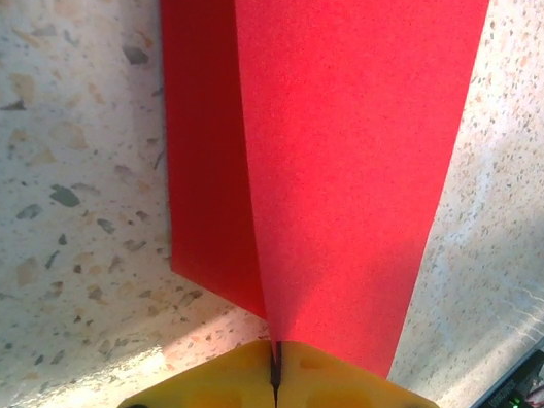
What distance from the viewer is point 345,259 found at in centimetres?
12.0

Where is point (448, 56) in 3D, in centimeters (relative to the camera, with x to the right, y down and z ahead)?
(5.2, -4.4, 11.9)

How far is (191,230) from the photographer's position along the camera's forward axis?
8.2 centimetres

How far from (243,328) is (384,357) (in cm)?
8.9

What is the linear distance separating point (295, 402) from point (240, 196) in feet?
0.123

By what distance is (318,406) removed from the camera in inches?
2.68

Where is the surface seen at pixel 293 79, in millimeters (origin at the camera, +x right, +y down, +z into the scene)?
(4, -26, 85)

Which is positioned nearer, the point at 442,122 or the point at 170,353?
the point at 170,353

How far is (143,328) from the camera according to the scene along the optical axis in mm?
89

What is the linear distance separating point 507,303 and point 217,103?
28.3cm

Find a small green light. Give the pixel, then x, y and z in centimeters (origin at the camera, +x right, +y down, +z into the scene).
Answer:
[514,403], at (22.9, 18.8, 37.0)

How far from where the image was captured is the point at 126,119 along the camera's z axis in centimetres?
6.9

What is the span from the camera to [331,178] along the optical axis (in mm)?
104

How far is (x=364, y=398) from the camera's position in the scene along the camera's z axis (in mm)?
66

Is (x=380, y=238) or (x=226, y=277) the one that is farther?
(x=380, y=238)

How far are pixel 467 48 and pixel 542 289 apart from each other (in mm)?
287

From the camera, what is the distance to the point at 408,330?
0.606 feet
